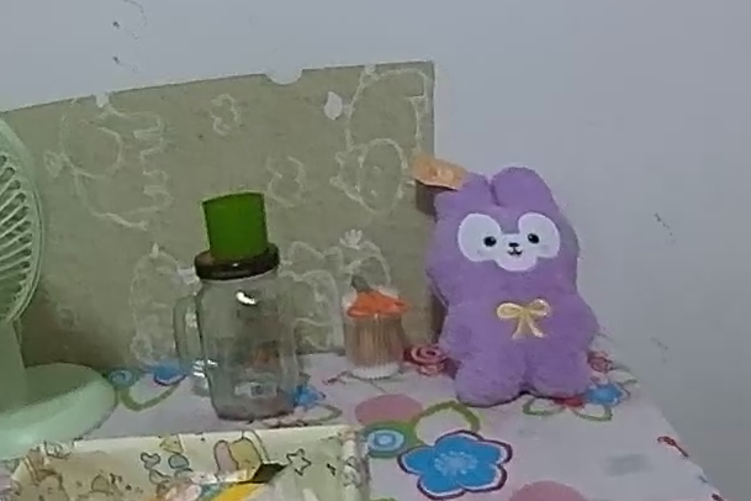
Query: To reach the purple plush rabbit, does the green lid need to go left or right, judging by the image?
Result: right
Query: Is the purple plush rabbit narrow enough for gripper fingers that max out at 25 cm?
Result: yes
